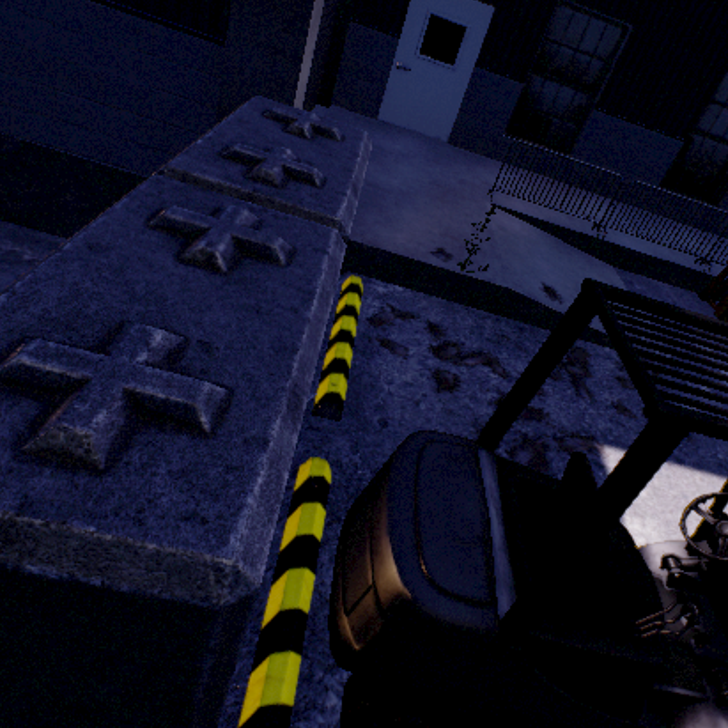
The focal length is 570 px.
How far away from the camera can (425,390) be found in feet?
16.9

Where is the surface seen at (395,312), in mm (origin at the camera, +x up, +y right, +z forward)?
(568, 368, 6103)

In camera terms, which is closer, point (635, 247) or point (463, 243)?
point (463, 243)

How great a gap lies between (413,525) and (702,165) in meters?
12.2

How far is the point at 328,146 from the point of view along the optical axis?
12.4 ft

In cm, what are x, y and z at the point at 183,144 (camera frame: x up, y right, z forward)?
(227, -183, 589)

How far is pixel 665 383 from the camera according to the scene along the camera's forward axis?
1778mm

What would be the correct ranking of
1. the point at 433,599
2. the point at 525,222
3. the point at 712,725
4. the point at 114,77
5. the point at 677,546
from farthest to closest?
the point at 525,222 > the point at 114,77 > the point at 677,546 > the point at 712,725 > the point at 433,599

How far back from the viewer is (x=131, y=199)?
241 cm

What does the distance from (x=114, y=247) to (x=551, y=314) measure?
5.57 meters

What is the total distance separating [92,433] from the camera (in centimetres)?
135

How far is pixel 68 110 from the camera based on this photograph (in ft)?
19.0

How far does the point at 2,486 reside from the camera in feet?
4.09

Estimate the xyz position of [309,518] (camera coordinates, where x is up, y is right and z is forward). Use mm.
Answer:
(-933, -320, 3522)

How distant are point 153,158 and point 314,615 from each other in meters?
4.90

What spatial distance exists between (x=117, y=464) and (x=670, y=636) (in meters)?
2.87

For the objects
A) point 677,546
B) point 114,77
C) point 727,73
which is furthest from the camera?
point 727,73

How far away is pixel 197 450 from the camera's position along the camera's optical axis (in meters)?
1.45

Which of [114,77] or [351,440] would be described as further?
[114,77]

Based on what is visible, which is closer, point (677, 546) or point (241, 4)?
point (677, 546)

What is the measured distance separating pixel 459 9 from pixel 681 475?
903 centimetres

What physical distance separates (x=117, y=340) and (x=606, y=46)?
458 inches

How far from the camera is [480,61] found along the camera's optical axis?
10.4 meters
